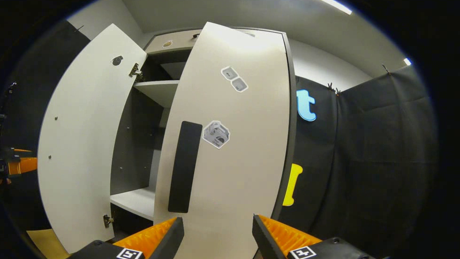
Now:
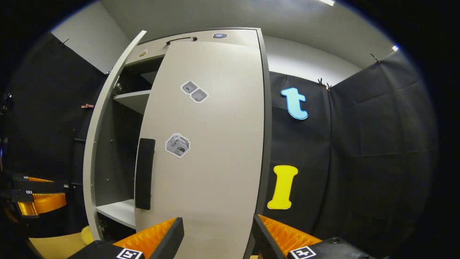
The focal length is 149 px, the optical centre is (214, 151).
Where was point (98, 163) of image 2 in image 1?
[113, 150]
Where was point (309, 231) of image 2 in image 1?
[307, 231]
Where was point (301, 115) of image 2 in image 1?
[310, 117]
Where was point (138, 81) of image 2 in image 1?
[158, 72]
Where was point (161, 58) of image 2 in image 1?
[188, 50]
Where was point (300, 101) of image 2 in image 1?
[310, 103]
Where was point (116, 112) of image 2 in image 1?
[134, 100]
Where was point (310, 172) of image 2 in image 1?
[313, 172]
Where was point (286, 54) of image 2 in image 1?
[298, 56]
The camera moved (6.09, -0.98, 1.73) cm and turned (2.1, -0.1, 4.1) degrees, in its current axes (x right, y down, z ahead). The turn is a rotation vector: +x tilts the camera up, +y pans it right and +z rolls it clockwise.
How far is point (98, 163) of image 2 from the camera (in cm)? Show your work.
Same point in image 1: (113, 150)
Lens distortion: too large to triangulate
Depth ≈ 37.2 cm
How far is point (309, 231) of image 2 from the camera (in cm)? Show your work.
Same point in image 1: (307, 231)
Lens distortion: too large to triangulate
Depth ≈ 75.7 cm
